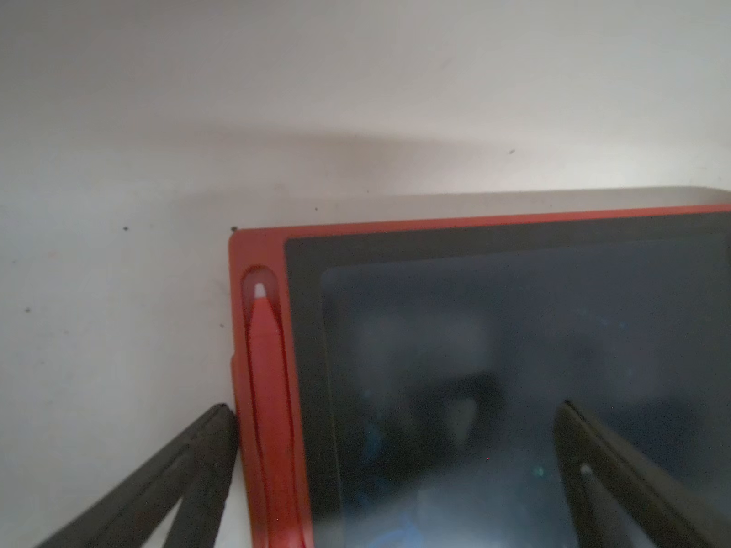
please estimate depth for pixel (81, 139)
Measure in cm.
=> 9.8 centimetres
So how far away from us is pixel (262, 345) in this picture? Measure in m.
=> 0.090 metres
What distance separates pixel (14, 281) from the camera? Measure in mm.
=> 91 millimetres
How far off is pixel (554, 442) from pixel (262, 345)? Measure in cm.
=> 9.1 centimetres
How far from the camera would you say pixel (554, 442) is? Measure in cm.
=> 9.0 centimetres
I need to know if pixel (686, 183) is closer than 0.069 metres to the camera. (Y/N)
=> N
